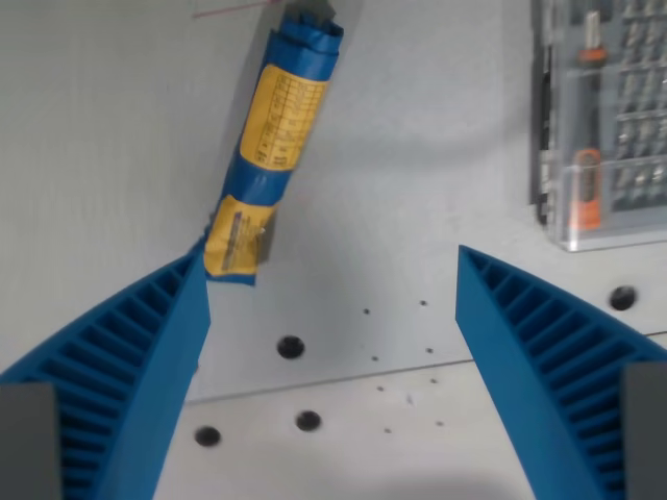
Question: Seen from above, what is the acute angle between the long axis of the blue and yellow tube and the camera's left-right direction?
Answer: 69 deg

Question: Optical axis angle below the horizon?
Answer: 64 deg

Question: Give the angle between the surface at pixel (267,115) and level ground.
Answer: 25 deg

